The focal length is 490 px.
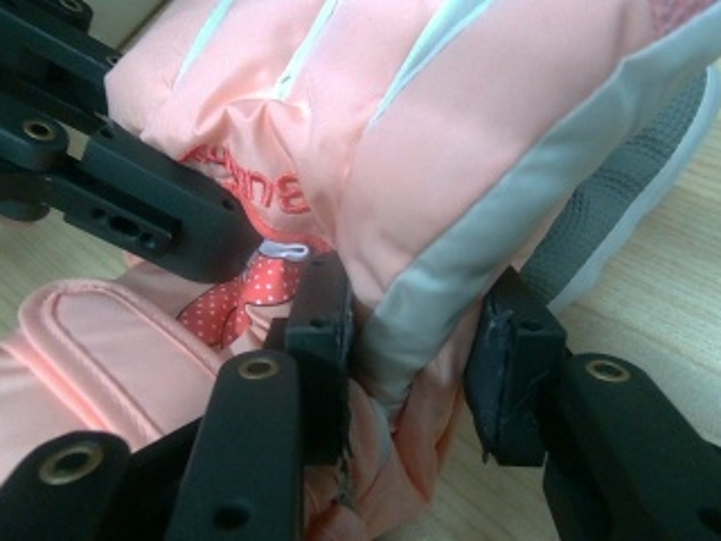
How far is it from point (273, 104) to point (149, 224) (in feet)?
0.100

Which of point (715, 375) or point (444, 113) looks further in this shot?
point (715, 375)

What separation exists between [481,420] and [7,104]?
10.7cm

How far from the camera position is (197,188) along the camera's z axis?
0.088m

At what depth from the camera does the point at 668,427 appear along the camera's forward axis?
0.059 meters

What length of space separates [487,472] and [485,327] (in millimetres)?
68

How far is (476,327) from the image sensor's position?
8.9 cm

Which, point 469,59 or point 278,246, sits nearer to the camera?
point 469,59

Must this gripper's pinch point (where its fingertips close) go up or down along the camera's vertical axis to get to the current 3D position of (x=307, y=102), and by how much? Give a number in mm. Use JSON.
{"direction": "up", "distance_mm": 34}

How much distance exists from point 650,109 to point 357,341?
57 millimetres

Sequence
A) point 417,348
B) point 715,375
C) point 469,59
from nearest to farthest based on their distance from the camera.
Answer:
point 469,59
point 417,348
point 715,375

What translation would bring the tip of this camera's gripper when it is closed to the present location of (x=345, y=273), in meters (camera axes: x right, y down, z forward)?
(-0.010, -0.006, -0.020)

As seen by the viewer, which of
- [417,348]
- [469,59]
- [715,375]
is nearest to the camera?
[469,59]

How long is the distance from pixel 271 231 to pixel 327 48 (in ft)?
0.113

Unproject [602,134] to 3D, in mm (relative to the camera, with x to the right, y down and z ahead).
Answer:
(30, -17, 62)

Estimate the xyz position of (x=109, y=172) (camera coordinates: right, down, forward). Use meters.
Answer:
(-0.043, -0.017, 0.083)

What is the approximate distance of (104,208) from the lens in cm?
8.4

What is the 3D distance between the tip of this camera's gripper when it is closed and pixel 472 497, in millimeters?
62

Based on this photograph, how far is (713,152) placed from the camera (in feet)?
0.501

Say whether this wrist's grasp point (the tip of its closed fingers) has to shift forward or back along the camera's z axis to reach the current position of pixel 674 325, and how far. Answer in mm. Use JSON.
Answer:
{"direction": "forward", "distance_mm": 24}

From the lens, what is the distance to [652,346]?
5.34 inches

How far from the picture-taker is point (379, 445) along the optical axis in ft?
0.292

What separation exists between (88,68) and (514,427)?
125mm

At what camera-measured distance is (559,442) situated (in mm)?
69

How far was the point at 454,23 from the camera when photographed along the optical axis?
6.7 centimetres

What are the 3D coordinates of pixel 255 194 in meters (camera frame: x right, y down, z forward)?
(-0.020, -0.014, 0.092)

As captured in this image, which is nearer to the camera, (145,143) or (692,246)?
(145,143)
